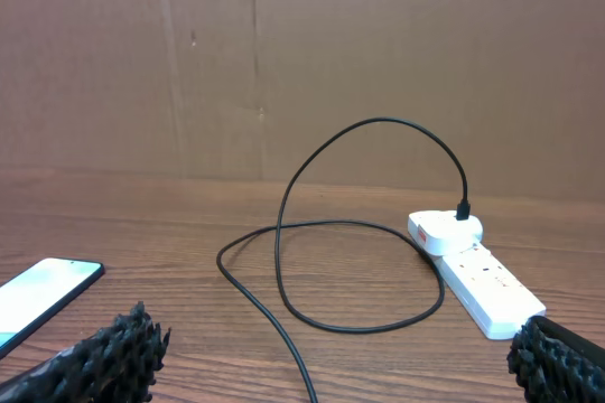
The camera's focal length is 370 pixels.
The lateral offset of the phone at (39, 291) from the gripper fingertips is 303 mm left.
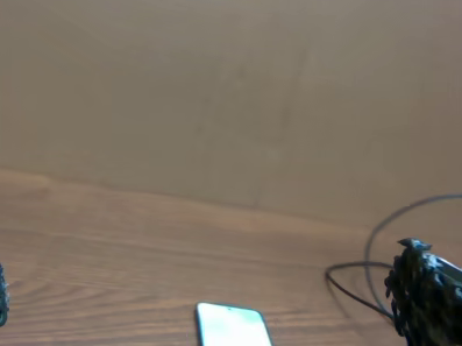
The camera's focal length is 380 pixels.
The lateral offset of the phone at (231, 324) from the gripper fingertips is 46 mm right.
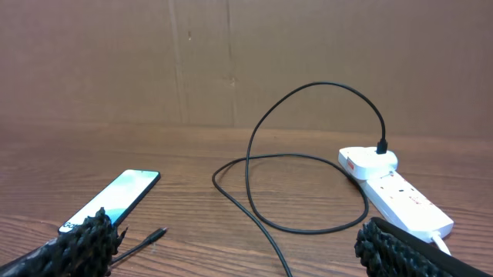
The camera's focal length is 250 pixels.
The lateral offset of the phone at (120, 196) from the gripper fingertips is 201 mm left.
